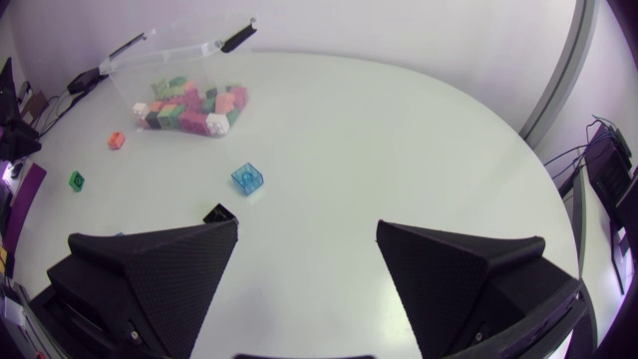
With the gripper opened to 2 cm, will the translucent blue brick at column 246, row 176 fit between the fingers?
Answer: No
What's the z-distance of the translucent blue brick at column 246, row 176 from the camera, in centimetres? Roughly is fine.
Answer: Somewhere near 30 cm.
